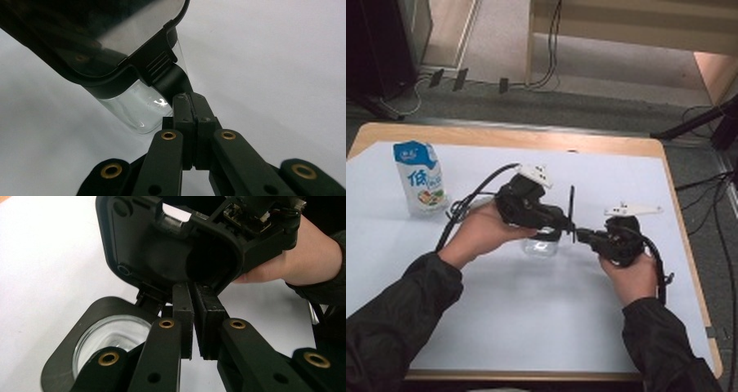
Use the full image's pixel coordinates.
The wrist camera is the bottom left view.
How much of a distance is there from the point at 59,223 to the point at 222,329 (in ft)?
0.977

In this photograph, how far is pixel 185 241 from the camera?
0.328 ft

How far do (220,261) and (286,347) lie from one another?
210mm

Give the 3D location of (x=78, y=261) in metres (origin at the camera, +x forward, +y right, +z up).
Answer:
(0.239, -0.127, 0.044)

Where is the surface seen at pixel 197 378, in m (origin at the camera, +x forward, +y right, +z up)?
(0.195, 0.028, -0.094)

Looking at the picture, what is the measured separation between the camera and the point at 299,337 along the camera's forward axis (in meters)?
0.257

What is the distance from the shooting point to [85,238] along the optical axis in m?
0.262

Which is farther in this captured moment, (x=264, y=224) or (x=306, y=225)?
(x=306, y=225)

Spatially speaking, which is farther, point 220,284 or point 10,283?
point 10,283

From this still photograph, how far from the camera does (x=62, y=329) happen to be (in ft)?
0.620

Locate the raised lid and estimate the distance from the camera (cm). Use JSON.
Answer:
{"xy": [163, 253], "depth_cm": 11.0}

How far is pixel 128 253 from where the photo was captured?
11.6 cm

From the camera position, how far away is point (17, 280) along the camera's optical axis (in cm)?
20.6

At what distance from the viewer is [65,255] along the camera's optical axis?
0.239m

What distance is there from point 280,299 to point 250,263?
183mm

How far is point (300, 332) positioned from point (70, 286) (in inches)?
12.93

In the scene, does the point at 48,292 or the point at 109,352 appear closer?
the point at 109,352

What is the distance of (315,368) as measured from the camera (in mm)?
54
